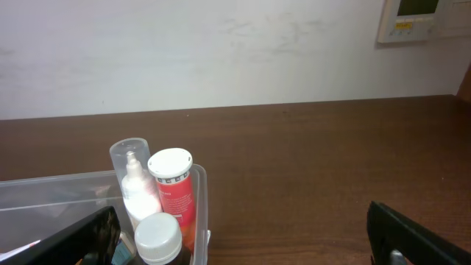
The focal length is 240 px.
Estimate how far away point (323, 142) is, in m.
0.46
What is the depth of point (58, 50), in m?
0.56
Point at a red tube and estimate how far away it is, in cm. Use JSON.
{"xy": [174, 199], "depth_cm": 18.8}
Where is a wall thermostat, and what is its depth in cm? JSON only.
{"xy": [423, 18], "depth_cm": 53.2}
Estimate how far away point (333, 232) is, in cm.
28.4
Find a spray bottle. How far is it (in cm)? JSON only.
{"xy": [135, 183], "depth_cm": 19.7}
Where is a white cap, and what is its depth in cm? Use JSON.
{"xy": [157, 236], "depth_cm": 15.7}
